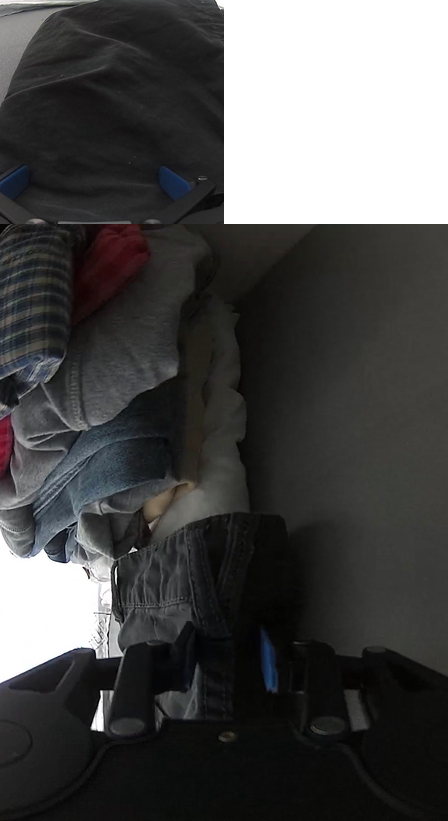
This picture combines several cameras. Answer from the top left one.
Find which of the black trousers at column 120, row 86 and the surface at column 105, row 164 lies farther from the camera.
The black trousers at column 120, row 86 is the farther one.
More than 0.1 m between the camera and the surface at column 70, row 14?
yes
